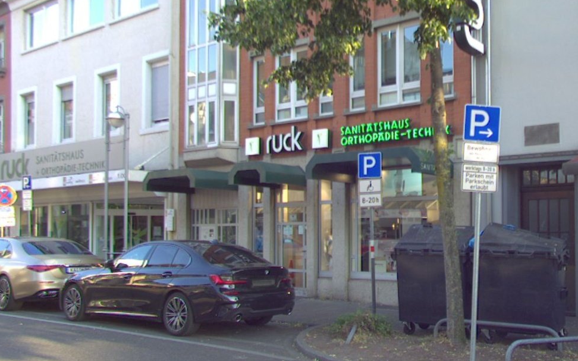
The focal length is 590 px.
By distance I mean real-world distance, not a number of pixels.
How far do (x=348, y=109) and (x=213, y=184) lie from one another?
381 cm

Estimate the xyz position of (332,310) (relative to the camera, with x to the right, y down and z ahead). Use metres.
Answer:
(0.86, 2.50, 11.68)

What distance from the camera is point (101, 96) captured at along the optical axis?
2004cm

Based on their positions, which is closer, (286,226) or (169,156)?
(286,226)

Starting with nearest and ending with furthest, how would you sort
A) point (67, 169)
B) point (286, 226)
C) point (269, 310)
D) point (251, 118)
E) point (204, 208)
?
point (269, 310)
point (286, 226)
point (251, 118)
point (204, 208)
point (67, 169)

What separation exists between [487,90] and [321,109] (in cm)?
413

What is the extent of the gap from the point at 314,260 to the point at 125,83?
8.88 m

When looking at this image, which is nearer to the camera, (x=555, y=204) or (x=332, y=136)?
(x=555, y=204)

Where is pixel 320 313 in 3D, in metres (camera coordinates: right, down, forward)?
(0.63, 2.50, 11.41)

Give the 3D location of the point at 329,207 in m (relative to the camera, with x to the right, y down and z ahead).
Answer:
(0.96, 0.62, 13.78)

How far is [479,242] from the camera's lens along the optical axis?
8167 millimetres

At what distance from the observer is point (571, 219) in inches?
386

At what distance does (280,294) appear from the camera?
9.33 metres

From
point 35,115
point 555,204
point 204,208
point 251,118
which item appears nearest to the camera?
point 555,204

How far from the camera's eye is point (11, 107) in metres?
23.6

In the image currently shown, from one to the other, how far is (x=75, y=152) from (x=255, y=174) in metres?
6.81

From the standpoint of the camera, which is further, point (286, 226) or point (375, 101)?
point (286, 226)

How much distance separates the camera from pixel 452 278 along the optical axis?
6941 mm

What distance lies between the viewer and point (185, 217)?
16.5 m

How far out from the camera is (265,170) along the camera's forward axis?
12711mm

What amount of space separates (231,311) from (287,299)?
3.53ft

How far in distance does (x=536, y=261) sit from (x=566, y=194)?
155 inches

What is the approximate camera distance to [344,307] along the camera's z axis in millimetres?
12060
